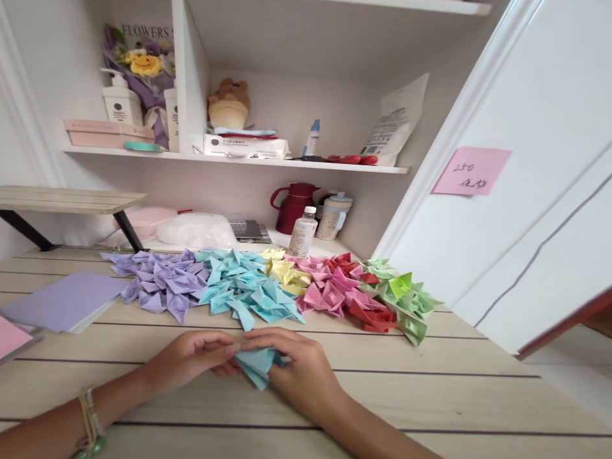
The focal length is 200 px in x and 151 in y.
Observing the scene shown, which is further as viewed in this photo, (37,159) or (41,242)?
(41,242)

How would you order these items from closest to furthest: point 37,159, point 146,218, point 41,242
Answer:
point 37,159, point 41,242, point 146,218

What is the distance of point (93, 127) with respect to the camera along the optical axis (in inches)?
13.39

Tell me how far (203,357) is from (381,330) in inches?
11.49

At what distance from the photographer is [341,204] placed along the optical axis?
779 mm

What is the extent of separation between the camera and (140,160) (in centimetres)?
67.1

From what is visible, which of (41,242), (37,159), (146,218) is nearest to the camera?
(37,159)

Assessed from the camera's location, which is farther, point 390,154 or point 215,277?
point 390,154

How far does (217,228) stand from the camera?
618mm

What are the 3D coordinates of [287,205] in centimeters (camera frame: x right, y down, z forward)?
(-7.5, -12.9, 82.7)

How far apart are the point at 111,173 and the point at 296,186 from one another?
2.512 feet

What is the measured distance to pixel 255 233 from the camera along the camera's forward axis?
0.78 metres

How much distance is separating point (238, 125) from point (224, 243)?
504 millimetres

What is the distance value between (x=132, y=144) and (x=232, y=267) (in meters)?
0.43

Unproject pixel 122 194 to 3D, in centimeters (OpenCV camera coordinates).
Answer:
(-42.0, -10.8, 37.8)

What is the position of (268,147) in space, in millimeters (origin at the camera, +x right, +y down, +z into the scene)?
(-117, -344, 628)

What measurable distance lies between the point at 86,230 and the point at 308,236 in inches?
25.13

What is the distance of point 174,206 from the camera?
79.4cm

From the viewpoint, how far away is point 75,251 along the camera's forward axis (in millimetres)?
403

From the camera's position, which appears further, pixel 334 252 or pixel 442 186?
pixel 334 252

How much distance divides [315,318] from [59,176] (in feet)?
2.29

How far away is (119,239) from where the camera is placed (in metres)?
0.45

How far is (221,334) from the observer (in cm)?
25.8
